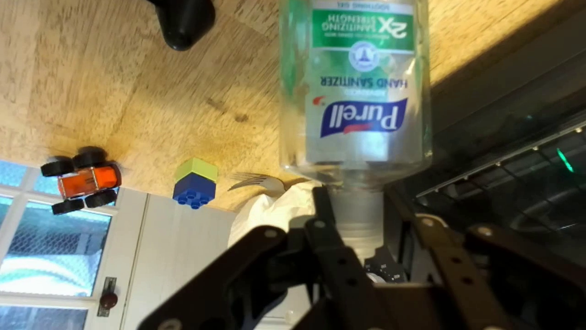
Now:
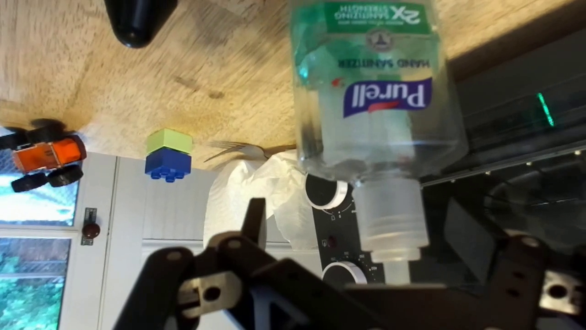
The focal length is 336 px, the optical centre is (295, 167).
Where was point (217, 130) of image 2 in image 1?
[241, 160]
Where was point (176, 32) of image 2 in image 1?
[211, 52]
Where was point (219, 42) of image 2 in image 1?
[245, 61]
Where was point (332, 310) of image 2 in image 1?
on the gripper
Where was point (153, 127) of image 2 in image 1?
[183, 156]
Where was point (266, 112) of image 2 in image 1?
hidden
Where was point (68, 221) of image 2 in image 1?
[87, 291]
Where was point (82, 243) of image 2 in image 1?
[98, 314]
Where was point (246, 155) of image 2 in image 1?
[266, 190]
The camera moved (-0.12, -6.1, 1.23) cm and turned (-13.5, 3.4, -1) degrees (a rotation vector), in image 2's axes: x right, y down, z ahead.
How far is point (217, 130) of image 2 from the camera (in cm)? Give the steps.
Match in image 1: (241, 160)
Lens distortion: small
Corrected for the turn = (241, 160) rotated by (13.5, -3.4, 1) degrees = (219, 77)
Disparity in y = 77 − 130 = -53 px
Pixels from centre = 77 − 167 = -90 px
Depth = (focal length × move down − pixels from centre × move ahead) ÷ disparity = (336 × (-6.1) − (-90) × 1.23) ÷ (-53) = (-2049.6 − (-110.7)) ÷ (-53) = -1938.9 ÷ (-53) = 36.6 cm
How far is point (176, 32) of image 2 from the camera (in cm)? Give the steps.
Match in image 1: (211, 52)
Lens distortion: small
Corrected for the turn = (211, 52) rotated by (13.5, -3.4, 1) degrees = (181, -51)
Disparity in y = -51 − 32 = -83 px
Pixels from centre = -51 − 167 = -218 px
Depth = (focal length × move down − pixels from centre × move ahead) ÷ disparity = (336 × (-6.1) − (-218) × 1.23) ÷ (-83) = (-2049.6 − (-268.14)) ÷ (-83) = -1781.46 ÷ (-83) = 21.5 cm
